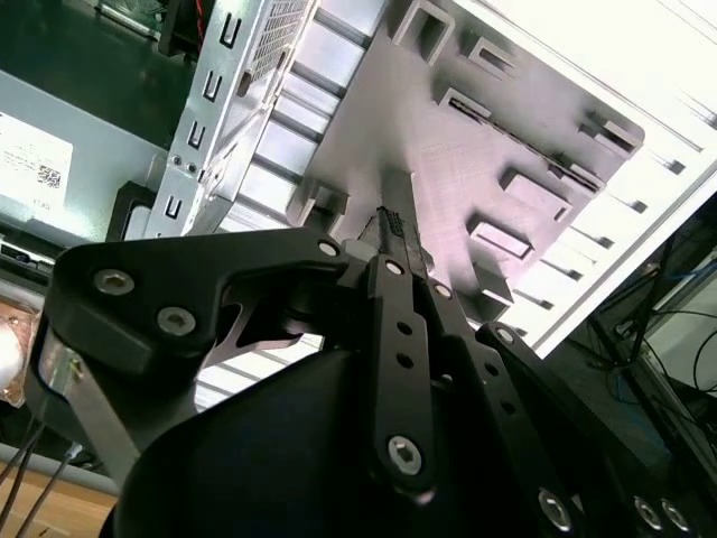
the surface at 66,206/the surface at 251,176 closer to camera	the surface at 66,206
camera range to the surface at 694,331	131.1 cm
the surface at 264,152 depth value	36.3 cm
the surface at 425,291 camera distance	12.4 cm
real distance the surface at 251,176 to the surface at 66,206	17.1 cm
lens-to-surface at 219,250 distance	9.6 cm
